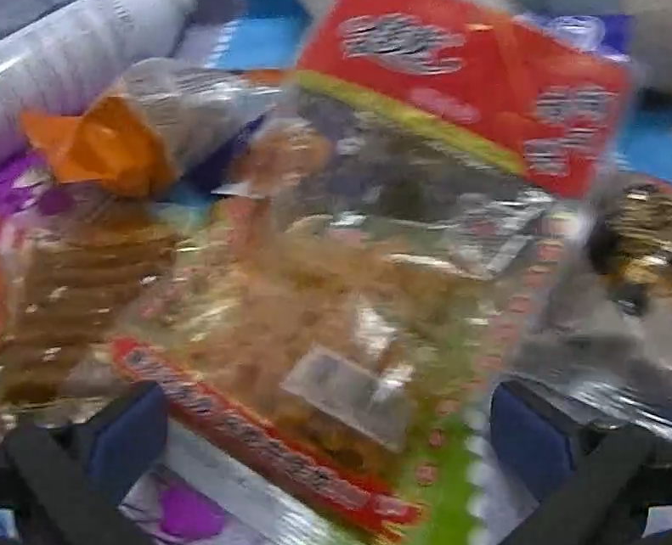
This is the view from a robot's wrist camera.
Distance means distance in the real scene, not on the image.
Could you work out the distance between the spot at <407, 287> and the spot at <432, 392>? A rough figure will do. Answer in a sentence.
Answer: Measured point to point, the spot at <407, 287> and the spot at <432, 392> are 3 cm apart.
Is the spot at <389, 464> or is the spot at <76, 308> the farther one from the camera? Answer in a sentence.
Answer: Of the spot at <389, 464> and the spot at <76, 308>, the more distant from the viewpoint is the spot at <76, 308>.
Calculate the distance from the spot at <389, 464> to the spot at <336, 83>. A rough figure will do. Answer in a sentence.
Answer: The real-world distance between the spot at <389, 464> and the spot at <336, 83> is approximately 12 cm.
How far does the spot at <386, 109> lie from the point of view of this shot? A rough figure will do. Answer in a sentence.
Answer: The z-distance from the camera to the spot at <386, 109> is 19 cm.
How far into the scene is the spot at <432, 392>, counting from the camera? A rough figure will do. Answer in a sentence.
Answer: From where the picture was taken, the spot at <432, 392> is about 16 cm away.
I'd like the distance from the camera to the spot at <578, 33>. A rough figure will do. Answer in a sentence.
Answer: In camera coordinates, the spot at <578, 33> has a depth of 19 cm.
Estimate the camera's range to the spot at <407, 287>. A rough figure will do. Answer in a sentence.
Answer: The spot at <407, 287> is at a depth of 17 cm.
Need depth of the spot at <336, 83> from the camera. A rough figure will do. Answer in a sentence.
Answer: The spot at <336, 83> lies at roughly 19 cm from the camera.
